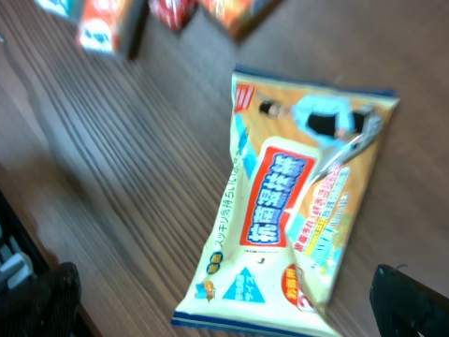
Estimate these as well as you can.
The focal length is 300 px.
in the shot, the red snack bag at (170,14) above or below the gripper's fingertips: above
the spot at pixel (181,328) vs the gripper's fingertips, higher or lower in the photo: lower
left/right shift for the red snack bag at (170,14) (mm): 56 left
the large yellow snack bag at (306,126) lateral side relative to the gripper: right
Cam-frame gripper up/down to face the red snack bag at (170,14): up
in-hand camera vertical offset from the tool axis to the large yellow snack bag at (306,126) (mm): 3 up
